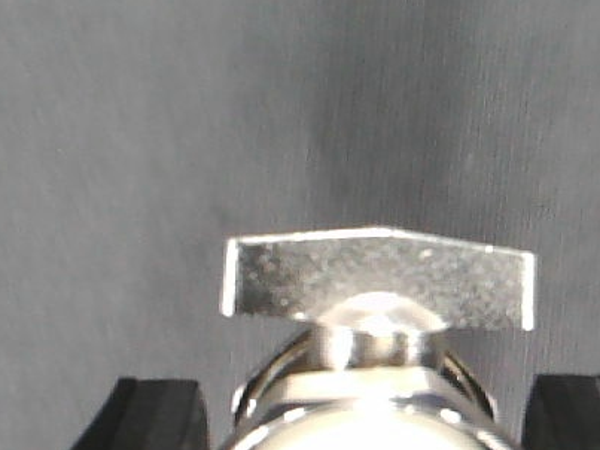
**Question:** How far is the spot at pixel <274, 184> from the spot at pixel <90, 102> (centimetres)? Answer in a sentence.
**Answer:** distance from the spot at pixel <274, 184> to the spot at pixel <90, 102> is roughly 7.8 cm

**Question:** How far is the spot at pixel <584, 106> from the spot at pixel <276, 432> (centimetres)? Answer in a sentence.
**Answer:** distance from the spot at pixel <584, 106> to the spot at pixel <276, 432> is roughly 22.7 cm

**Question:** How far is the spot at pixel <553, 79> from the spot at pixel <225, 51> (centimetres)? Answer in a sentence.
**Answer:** distance from the spot at pixel <553, 79> to the spot at pixel <225, 51> is roughly 12.7 cm

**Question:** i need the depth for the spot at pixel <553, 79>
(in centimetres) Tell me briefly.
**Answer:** The depth of the spot at pixel <553, 79> is 27.9 cm.

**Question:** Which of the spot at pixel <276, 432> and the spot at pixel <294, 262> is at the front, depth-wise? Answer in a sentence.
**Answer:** Out of the spot at pixel <276, 432> and the spot at pixel <294, 262>, closest to the camera is the spot at pixel <276, 432>.

